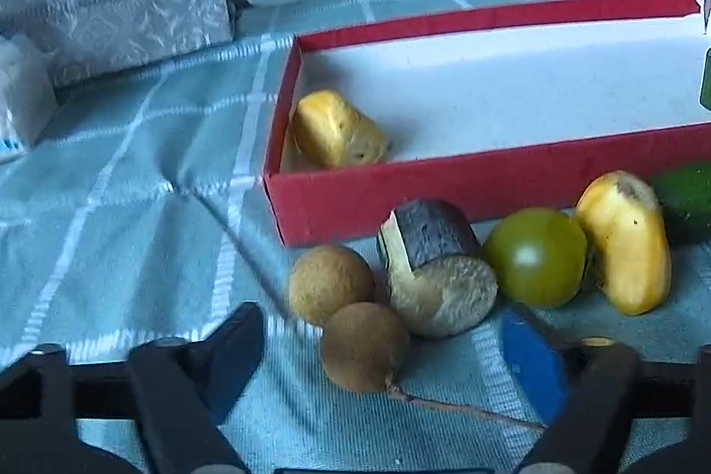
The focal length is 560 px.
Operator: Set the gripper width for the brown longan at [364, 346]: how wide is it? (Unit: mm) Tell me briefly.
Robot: The physical width of the brown longan at [364, 346] comes out to 26 mm.
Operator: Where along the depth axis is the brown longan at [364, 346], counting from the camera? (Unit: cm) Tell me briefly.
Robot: The z-distance from the camera to the brown longan at [364, 346] is 15.5 cm.
